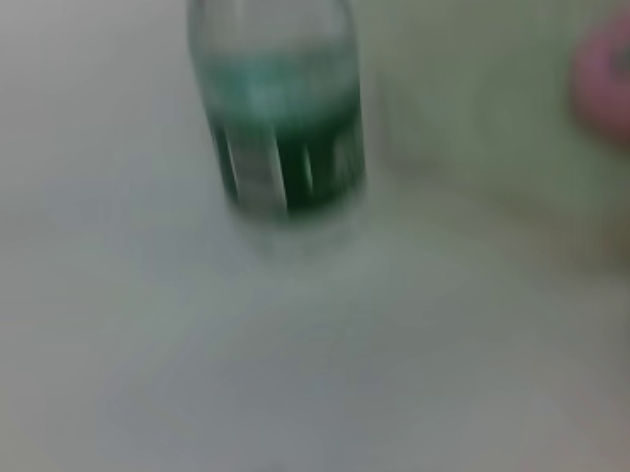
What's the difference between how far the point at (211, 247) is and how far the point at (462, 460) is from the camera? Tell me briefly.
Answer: The point at (211, 247) is 8.9 centimetres farther back.
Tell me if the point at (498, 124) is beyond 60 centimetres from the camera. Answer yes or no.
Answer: no
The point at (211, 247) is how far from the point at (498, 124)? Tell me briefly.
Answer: The distance is about 14.7 centimetres.
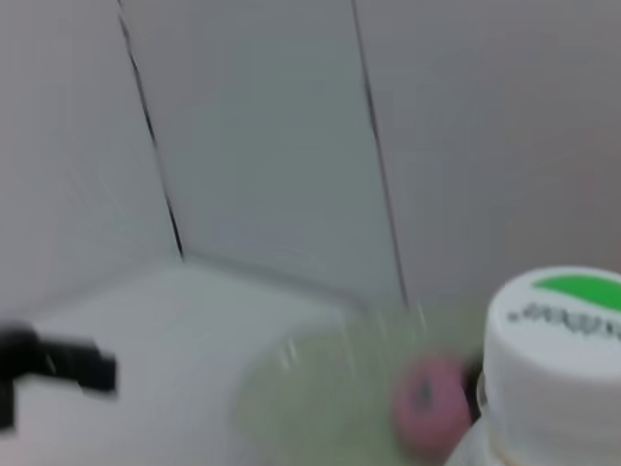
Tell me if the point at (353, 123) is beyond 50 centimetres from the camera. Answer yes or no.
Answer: yes
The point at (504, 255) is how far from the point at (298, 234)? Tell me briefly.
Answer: The distance is about 25.4 centimetres.
